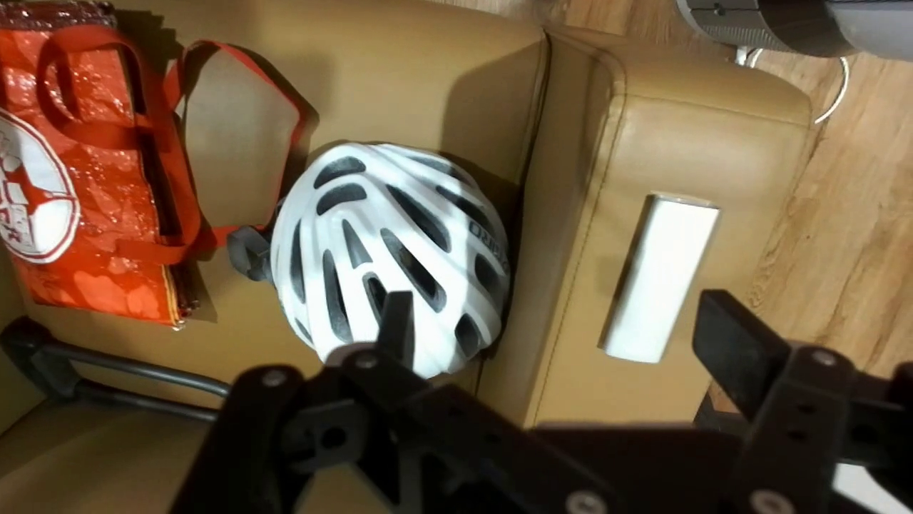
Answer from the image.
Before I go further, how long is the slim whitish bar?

95 millimetres

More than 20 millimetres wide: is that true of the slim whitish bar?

Yes

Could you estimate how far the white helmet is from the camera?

406 millimetres

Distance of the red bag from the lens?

477 millimetres

